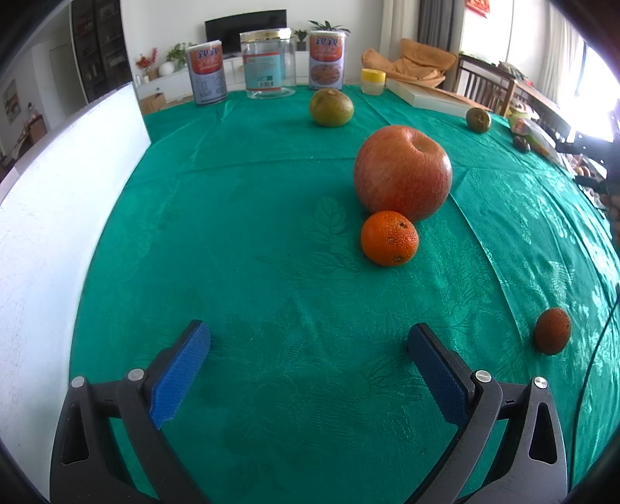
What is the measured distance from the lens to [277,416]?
9.0 centimetres

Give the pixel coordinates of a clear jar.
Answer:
(267,64)

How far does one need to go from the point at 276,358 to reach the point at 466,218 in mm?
175

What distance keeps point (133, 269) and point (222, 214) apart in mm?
78

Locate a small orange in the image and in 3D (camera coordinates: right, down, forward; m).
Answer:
[389, 237], at (0.044, -0.010, 0.122)

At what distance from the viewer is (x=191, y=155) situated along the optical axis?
0.22 m

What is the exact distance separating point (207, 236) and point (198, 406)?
10.6cm

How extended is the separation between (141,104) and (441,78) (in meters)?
2.76

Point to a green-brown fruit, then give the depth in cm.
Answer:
(331, 107), 22.5 cm

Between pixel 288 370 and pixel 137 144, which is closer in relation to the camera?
pixel 288 370

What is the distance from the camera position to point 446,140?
0.829 ft

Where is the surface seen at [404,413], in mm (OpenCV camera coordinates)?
(46, 74, 88)

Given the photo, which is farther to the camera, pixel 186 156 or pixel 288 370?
pixel 186 156

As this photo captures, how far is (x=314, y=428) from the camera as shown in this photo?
0.285 feet

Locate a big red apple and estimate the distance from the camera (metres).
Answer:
(403, 172), 0.122 metres

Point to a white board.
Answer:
(50,216)

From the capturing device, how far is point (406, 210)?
0.14 metres

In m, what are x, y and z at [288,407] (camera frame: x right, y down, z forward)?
(-0.008, 0.068, 0.093)

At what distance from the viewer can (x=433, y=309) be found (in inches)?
4.71

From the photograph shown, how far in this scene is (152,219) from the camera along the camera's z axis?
16.4 centimetres

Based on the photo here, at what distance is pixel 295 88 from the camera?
1.157ft

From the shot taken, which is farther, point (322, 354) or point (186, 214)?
point (186, 214)
